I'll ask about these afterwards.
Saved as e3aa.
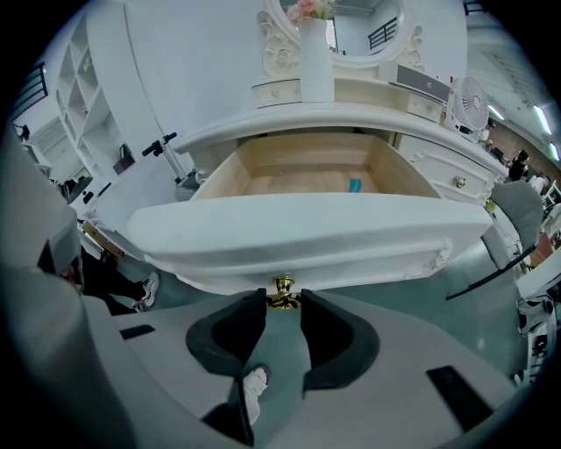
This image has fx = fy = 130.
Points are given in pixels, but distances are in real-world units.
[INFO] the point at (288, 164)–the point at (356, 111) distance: 19.5 cm
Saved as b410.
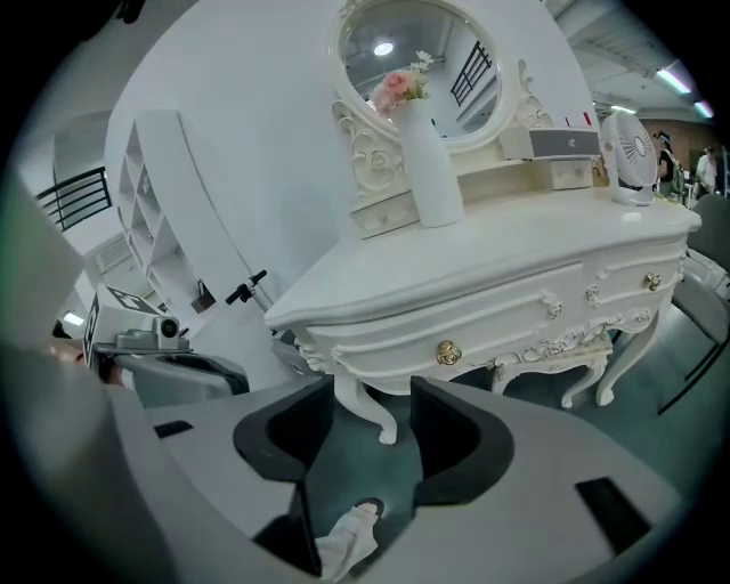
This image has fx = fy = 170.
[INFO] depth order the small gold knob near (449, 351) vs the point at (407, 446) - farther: the point at (407, 446)
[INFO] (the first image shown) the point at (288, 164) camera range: 32.1 cm
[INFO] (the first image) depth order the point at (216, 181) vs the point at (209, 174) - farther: the point at (209, 174)
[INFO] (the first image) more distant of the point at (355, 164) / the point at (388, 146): the point at (355, 164)
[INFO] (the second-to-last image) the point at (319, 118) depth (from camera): 17.2 cm
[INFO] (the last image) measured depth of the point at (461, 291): 17.0 cm
